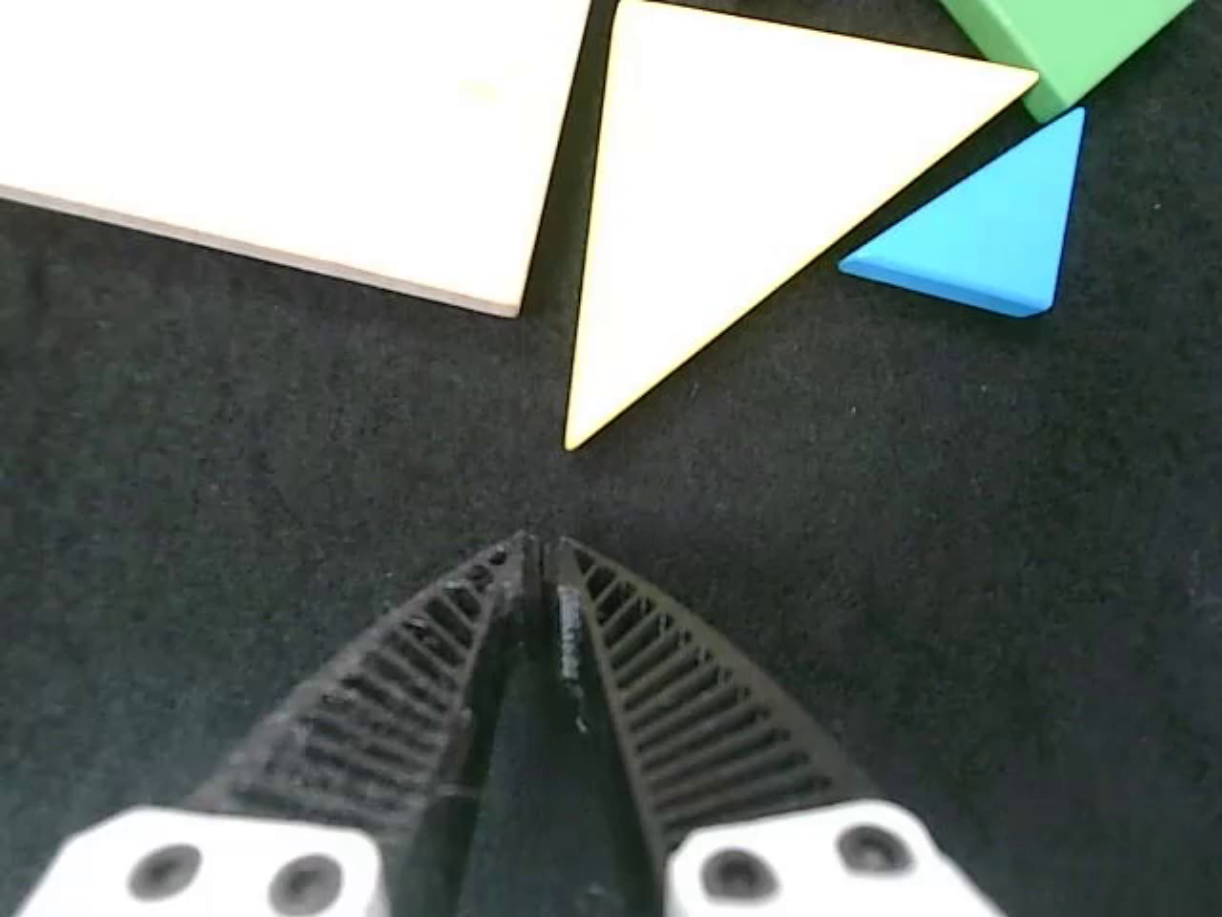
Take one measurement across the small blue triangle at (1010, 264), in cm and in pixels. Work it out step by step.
Physical size ~ 2.4 cm
Edges: (959, 185), (1041, 312)
Size in the image = sqrt((1041 - 959)**2 + (312 - 185)**2) = 151 px
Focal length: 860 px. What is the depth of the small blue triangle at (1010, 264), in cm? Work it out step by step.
Distance from the camera = focal length * physical size / size in the image = 860 * 2.4 / 151 = 13.7 cm
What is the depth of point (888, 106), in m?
0.137
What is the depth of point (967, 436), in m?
0.143
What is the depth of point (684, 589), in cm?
13.7
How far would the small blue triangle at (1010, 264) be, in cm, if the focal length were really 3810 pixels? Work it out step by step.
Distance from the camera = focal length * physical size / size in the image = 3810 * 2.4 / 151 = 60.6 cm
